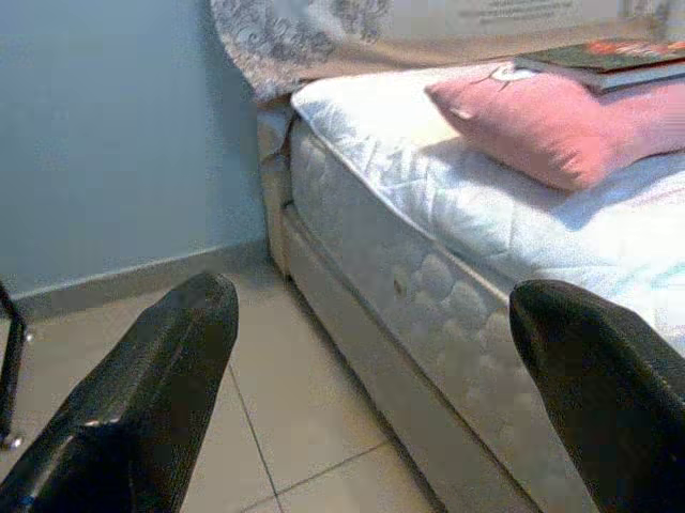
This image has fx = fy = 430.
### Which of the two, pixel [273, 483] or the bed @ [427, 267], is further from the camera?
The farther one is pixel [273, 483].

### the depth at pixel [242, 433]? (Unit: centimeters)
Roughly 86.3 centimeters from the viewpoint.

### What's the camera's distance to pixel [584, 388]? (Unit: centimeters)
Estimated at 7.6 centimeters.

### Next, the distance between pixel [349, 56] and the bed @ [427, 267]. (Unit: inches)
I get 25.9 inches.

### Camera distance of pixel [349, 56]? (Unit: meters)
Somewhere near 0.989 meters.

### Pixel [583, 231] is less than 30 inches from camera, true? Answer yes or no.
yes

